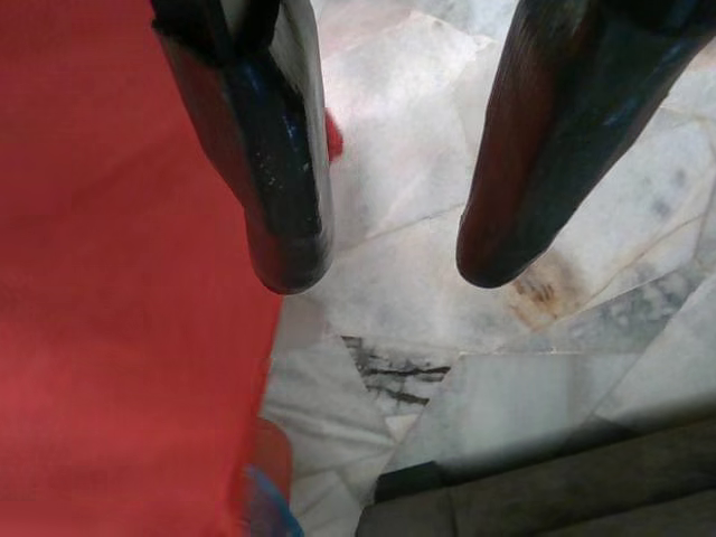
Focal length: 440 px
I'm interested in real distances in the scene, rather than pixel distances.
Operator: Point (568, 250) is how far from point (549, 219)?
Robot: About 70.4 centimeters.
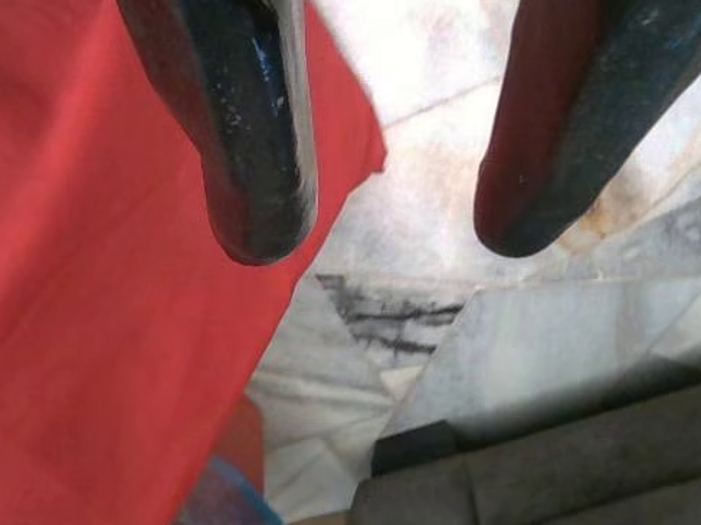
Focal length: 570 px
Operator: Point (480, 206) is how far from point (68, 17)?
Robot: About 31.1 centimeters.
